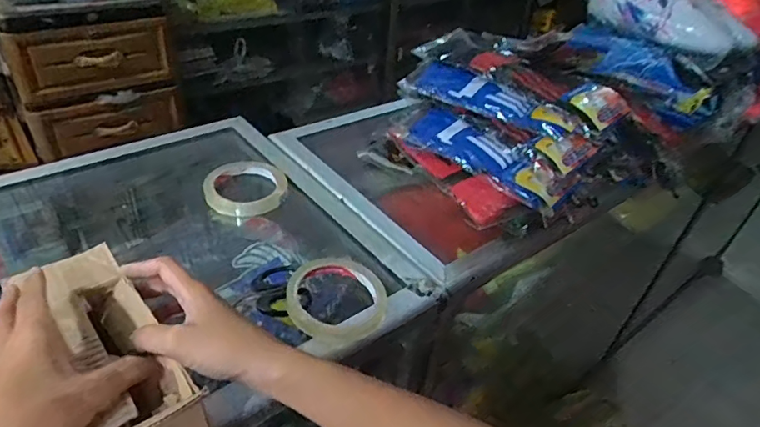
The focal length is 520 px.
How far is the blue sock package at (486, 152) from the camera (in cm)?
67.6
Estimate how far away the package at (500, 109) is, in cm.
68.7
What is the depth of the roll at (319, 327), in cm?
49.8
